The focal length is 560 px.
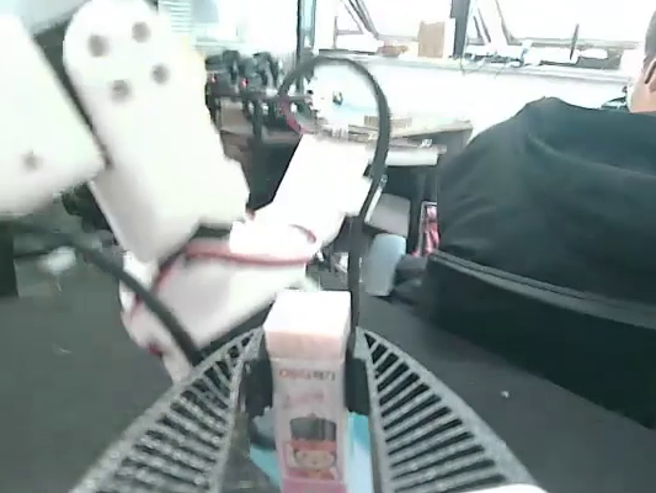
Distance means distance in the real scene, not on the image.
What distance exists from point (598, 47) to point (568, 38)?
14.0 centimetres

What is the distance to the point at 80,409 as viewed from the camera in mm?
448

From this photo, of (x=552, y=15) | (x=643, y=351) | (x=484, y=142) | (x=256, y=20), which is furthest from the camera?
(x=256, y=20)

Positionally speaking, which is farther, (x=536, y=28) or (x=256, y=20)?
(x=256, y=20)

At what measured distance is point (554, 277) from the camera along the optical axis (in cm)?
57.7

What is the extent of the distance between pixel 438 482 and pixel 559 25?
2.867 m

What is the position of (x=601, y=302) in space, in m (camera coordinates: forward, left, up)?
(0.525, -0.259, -0.053)

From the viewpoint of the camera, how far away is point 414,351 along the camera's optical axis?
54.5 cm

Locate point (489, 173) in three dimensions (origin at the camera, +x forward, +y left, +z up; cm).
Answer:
(65.3, -19.0, 8.6)

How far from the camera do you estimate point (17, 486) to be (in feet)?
1.228

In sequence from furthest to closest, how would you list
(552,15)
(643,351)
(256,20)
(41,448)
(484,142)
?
(256,20), (552,15), (484,142), (643,351), (41,448)

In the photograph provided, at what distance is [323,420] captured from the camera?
0.132 metres

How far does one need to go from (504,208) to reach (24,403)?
19.62 inches

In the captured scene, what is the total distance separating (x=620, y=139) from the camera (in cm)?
56.8

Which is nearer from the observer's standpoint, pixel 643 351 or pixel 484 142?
pixel 643 351

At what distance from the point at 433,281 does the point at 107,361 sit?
335 mm

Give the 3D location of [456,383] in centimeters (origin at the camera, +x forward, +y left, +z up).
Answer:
(49.8, -11.5, -12.3)

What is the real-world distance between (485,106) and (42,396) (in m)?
2.702

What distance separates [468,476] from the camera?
0.084m

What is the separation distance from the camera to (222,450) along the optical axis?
90 millimetres

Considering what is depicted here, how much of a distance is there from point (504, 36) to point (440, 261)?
8.068ft

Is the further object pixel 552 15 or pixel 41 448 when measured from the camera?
pixel 552 15

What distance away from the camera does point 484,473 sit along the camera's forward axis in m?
0.085
